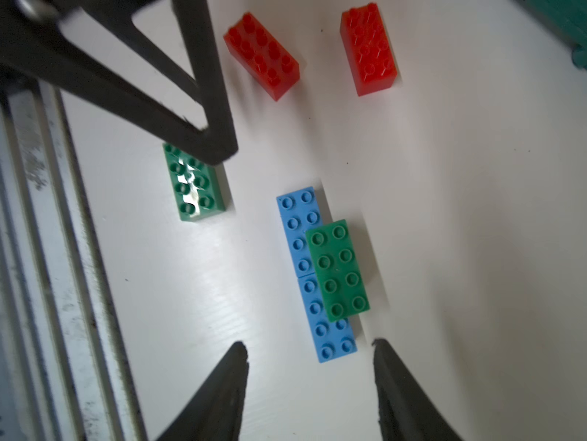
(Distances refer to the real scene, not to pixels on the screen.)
line length the spot at pixel column 259, row 320 to the spot at pixel column 398, row 187 = 0.161 m
the spot at pixel column 323, row 376 depth from viewpoint = 0.210 m
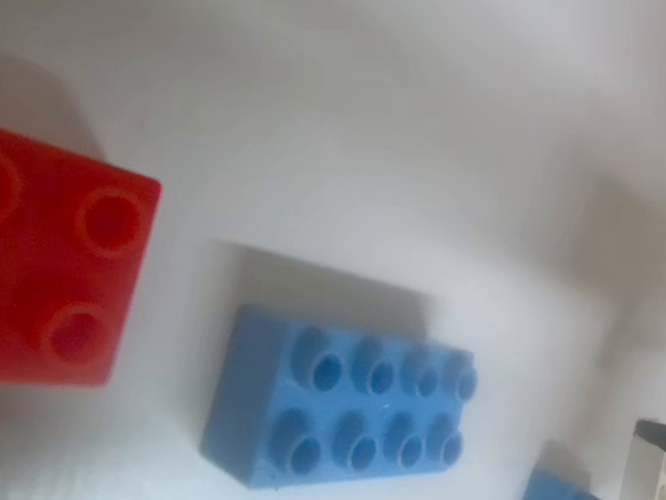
line length the spot at pixel column 596, row 474 to the spot at pixel column 611, row 223 = 0.115 m
the spot at pixel column 631, row 59 depth from viewpoint = 0.238 m
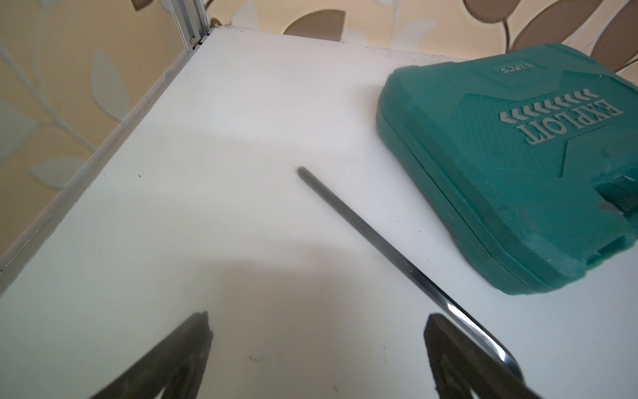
line length the spot at pixel column 439, row 265 to the spot at pixel column 516, row 170 = 0.079 m
the spot at pixel column 377, row 260 depth from viewpoint = 0.168 m
